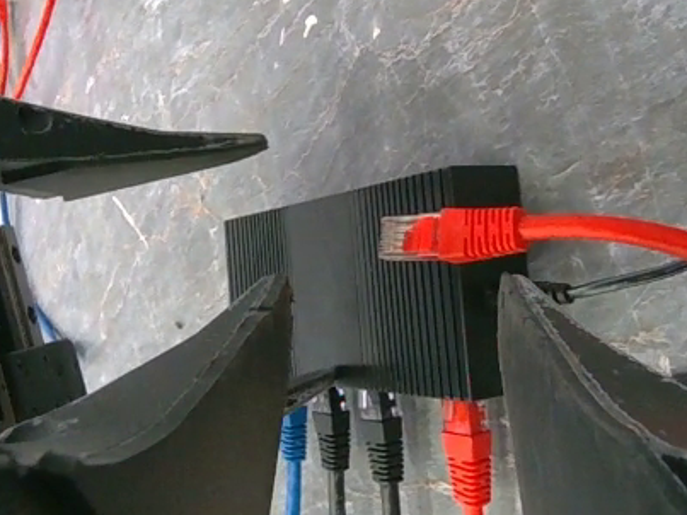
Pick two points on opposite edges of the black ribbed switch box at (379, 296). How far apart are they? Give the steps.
Actual size ≈ 6.4 cm
Opposite edges: (370, 185), (387, 389)
Size in pixels = √((387 - 370)² + (389 - 185)²) = 205 px
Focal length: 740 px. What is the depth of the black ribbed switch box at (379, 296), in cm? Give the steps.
Depth = focal length × actual size / size in pixels = 740 × 6.4 / 205 = 23.1 cm
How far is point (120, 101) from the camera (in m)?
0.485
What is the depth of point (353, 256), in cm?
24.0
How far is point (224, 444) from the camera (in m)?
0.092
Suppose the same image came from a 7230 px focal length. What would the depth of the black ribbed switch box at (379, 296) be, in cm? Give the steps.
Depth = focal length × actual size / size in pixels = 7230 × 6.4 / 205 = 225.7 cm
